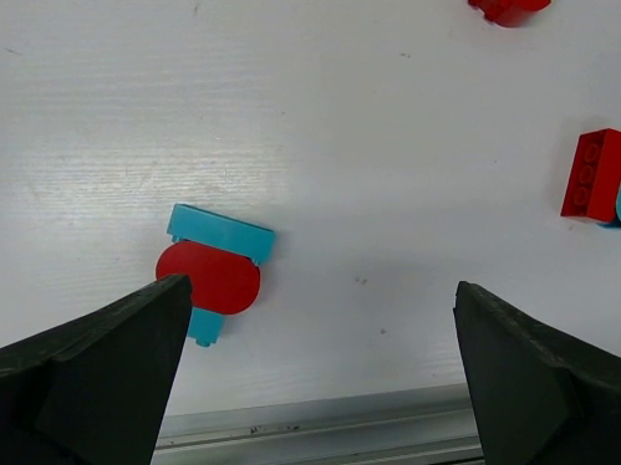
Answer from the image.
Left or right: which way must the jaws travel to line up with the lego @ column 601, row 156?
That's right.
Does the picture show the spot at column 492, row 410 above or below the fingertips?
In the picture, the spot at column 492, row 410 is below the fingertips.
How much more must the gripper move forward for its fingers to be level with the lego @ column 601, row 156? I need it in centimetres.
Approximately 17.3 centimetres.
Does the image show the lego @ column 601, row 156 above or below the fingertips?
In the image, the lego @ column 601, row 156 is above the fingertips.
